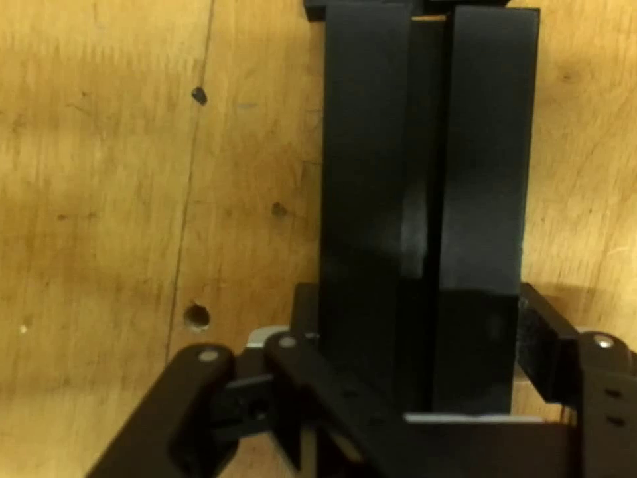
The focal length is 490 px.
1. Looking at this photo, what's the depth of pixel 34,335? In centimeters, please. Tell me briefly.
The scene depth at pixel 34,335 is 18.0 cm.
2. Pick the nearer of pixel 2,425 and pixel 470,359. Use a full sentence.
From the camera's viewpoint, the closer of pixel 2,425 and pixel 470,359 is pixel 470,359.
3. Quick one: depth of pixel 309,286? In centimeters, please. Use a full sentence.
From the viewpoint of this photo, pixel 309,286 is 15.6 cm away.
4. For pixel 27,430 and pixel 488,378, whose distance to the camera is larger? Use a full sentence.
Between pixel 27,430 and pixel 488,378, the object deeper in the scene is pixel 27,430.
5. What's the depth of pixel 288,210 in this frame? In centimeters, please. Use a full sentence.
Seen from the camera, pixel 288,210 lies at a depth of 16.9 cm.
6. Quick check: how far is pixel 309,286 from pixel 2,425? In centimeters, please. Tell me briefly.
The Euclidean distance from pixel 309,286 to pixel 2,425 measures 13.1 cm.
